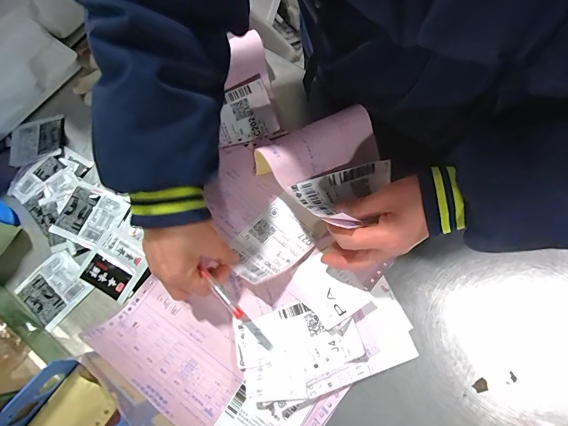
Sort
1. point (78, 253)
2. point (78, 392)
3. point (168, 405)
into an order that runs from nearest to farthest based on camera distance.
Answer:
point (78, 392) < point (168, 405) < point (78, 253)

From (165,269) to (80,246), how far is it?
0.606 feet

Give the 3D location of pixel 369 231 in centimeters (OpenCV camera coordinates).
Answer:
(8.0, 1.7, 31.7)

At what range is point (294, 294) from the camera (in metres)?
0.396

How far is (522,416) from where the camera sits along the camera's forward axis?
359 millimetres

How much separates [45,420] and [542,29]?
43.3 centimetres

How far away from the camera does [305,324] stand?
386mm

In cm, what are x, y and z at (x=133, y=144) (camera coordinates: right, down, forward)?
(-11.9, -5.4, 27.0)

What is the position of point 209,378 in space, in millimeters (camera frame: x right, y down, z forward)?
(-82, 184, 378)

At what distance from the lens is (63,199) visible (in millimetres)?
440

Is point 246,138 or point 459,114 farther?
point 246,138

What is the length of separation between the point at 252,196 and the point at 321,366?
0.216 metres

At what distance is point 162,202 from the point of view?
0.963 feet

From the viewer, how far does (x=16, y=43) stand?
0.453 meters

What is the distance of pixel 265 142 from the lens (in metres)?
0.471

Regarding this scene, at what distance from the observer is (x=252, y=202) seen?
1.439 ft

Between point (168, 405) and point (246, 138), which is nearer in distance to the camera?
point (168, 405)

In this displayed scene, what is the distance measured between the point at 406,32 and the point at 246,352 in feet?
1.089

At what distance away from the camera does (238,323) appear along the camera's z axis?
388mm

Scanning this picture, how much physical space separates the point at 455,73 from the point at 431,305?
25.2 cm

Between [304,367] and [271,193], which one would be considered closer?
[304,367]

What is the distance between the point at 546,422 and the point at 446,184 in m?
0.285

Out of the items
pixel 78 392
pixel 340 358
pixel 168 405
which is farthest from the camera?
pixel 340 358
